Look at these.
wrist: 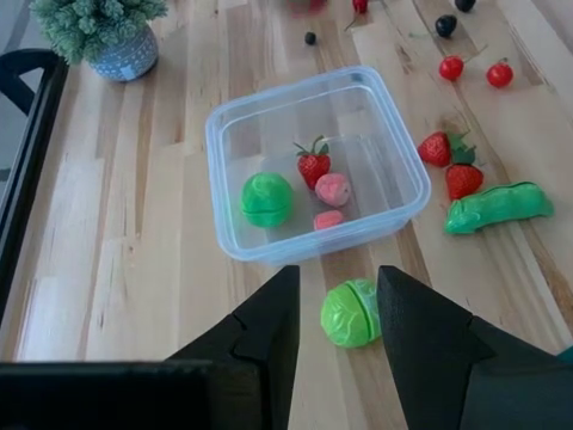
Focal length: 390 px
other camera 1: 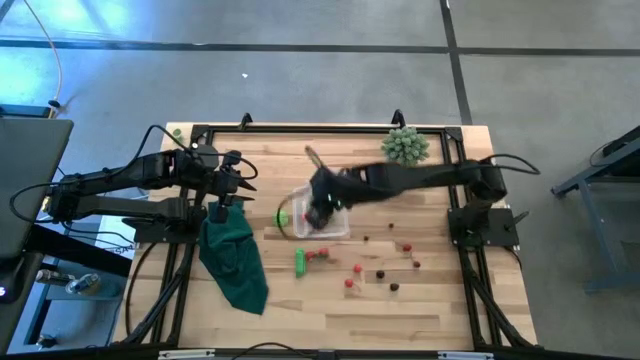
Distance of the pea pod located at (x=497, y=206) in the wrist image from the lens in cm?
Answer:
31.2 cm
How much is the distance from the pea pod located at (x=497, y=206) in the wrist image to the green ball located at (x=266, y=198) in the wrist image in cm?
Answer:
19.7 cm
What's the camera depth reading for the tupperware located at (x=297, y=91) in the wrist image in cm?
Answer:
38.0 cm
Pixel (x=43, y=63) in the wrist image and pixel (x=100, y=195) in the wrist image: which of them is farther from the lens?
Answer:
pixel (x=43, y=63) in the wrist image
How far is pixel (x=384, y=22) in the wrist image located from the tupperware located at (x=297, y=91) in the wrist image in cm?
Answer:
22.3 cm
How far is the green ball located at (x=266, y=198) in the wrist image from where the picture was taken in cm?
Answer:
35.0 cm
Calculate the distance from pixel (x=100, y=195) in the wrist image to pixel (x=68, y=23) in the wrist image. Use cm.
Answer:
20.2 cm
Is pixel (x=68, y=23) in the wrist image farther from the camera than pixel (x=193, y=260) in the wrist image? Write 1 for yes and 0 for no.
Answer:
1
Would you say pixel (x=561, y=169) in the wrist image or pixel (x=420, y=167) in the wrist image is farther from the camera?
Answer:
pixel (x=561, y=169) in the wrist image
